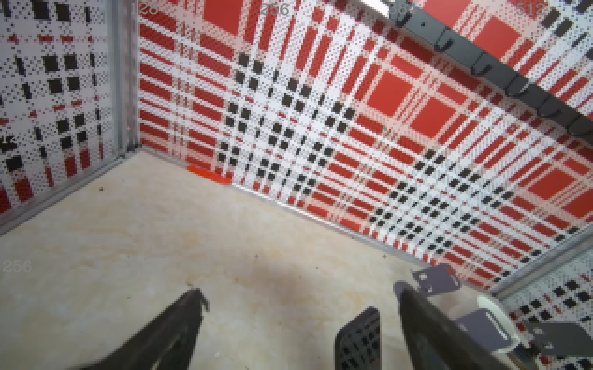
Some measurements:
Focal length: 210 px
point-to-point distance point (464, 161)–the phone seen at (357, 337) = 20.0 inches.
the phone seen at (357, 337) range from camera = 8.1 inches.
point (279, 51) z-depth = 16.6 inches.
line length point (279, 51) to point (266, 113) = 5.0 inches.
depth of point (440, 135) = 19.2 inches.
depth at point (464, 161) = 20.4 inches.
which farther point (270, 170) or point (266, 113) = Point (270, 170).
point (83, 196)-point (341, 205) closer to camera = Point (83, 196).
